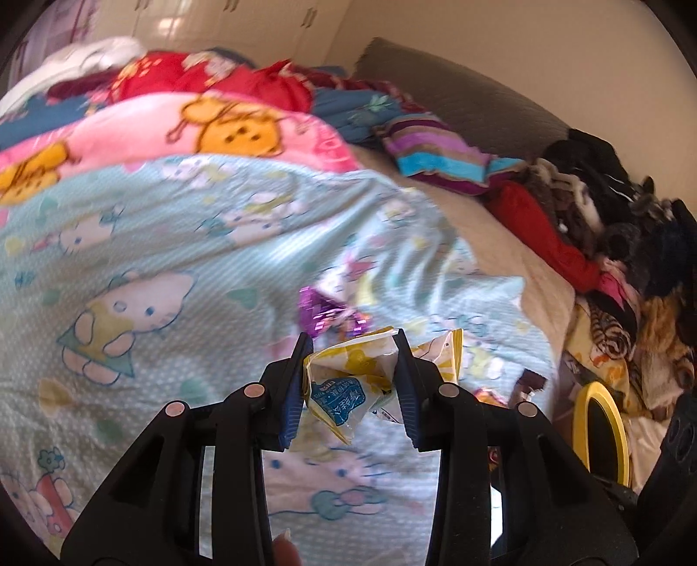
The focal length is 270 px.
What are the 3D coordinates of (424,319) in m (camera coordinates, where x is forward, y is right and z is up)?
(0.284, 0.083, -0.046)

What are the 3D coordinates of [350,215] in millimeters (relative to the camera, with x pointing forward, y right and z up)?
(357, 4, 83)

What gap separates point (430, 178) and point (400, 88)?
135.1 cm

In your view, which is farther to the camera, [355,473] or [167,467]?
[355,473]

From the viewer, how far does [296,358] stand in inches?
3.90

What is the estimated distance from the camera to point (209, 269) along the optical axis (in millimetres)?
209

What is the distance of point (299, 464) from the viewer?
142 millimetres

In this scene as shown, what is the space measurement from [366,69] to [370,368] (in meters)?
2.29

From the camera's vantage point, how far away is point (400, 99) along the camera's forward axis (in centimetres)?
117.5

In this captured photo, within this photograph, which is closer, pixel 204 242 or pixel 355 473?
pixel 355 473

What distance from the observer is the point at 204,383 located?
0.16m

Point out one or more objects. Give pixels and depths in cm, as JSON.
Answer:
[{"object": "crumpled white-and-yellow packet", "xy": [344, 383], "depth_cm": 10.7}, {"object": "shiny purple wrapper", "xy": [325, 311], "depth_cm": 20.4}]

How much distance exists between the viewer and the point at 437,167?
649 mm

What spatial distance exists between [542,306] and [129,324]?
65.5cm

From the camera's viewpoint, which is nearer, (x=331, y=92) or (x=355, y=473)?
(x=355, y=473)

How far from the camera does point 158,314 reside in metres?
0.17

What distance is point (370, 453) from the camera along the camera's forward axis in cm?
16.3

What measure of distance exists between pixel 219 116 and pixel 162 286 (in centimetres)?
31.3
